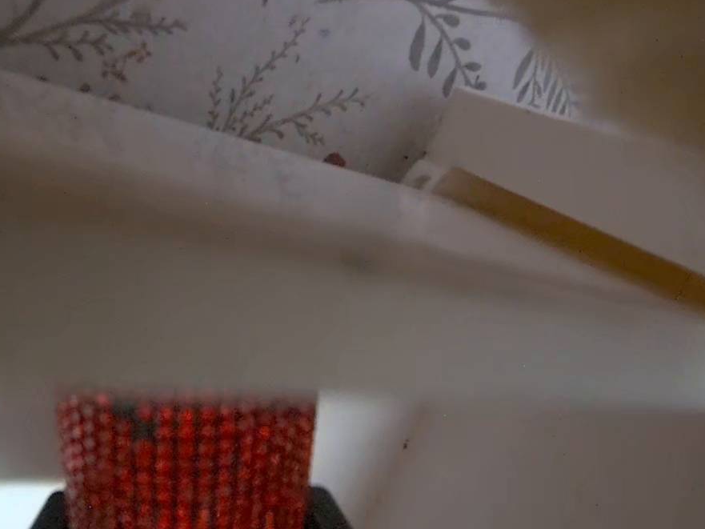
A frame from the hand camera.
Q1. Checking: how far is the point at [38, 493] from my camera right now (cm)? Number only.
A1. 9.9

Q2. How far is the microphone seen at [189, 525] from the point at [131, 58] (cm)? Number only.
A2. 6.7

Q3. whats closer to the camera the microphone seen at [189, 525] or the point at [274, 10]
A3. microphone seen at [189, 525]

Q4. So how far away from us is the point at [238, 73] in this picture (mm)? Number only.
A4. 97

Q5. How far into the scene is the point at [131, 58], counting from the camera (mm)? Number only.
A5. 83

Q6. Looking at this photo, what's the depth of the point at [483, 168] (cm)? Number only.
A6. 12.5

